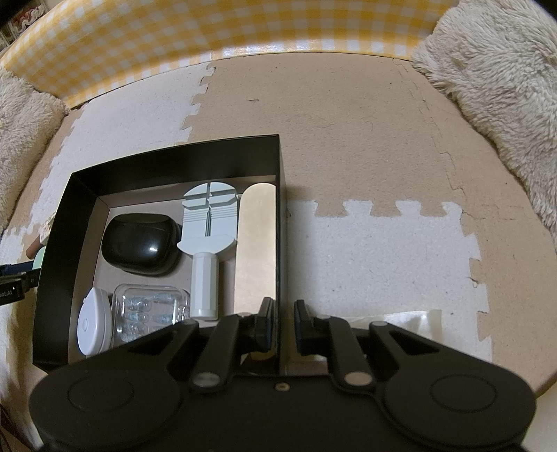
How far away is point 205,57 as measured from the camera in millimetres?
338

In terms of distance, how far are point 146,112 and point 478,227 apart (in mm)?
441

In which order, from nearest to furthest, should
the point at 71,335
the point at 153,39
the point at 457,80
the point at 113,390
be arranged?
the point at 113,390 < the point at 71,335 < the point at 457,80 < the point at 153,39

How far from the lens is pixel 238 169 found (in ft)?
0.65

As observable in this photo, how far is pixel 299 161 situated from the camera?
0.24 metres

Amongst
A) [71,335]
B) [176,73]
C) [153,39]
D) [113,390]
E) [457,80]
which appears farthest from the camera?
[176,73]

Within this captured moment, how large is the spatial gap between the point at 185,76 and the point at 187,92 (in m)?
0.06

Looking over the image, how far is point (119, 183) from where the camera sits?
0.669 feet

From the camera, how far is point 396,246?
199 millimetres

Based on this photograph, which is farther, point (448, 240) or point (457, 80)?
point (457, 80)

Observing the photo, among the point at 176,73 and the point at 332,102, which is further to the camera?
the point at 176,73

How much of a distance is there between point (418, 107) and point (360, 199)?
17.2 cm

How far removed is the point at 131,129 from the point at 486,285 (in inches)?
18.04

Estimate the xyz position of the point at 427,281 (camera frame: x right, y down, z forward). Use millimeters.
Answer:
(116, 33, 186)

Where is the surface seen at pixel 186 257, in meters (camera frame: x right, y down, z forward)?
(-0.083, 0.014, 0.209)

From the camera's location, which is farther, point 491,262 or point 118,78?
point 118,78

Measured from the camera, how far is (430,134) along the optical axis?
0.801 feet

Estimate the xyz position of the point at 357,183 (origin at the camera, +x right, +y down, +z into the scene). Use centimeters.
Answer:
(6.7, -5.2, 22.5)

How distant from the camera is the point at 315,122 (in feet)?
0.85

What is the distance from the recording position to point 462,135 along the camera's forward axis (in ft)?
0.79

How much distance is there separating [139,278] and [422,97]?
39.2cm

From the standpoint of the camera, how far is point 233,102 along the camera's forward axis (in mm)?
288
